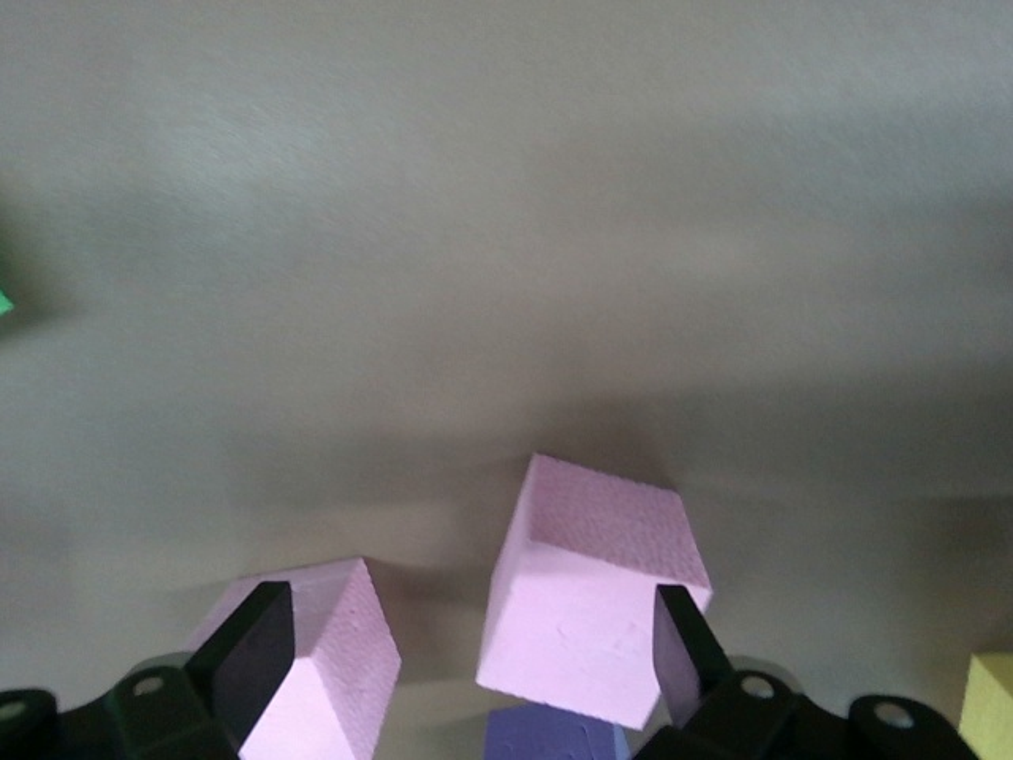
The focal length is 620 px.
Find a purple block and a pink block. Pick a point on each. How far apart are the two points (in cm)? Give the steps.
Purple block: at (532, 732), depth ~ 27.3 cm
Pink block: at (595, 539), depth ~ 20.0 cm
Offset across the image ~ 10.6 cm
Depth offset = 27.3 - 20.0 = 7.3 cm
Straight-line distance = sqrt(offset across the image**2 + depth offset**2) = sqrt(10.6**2 + 7.3**2) = 12.9 cm
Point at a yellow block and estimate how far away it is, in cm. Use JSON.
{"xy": [986, 719], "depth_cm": 25.6}
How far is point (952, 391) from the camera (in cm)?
22.4
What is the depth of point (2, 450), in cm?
26.4
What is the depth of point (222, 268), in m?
0.229
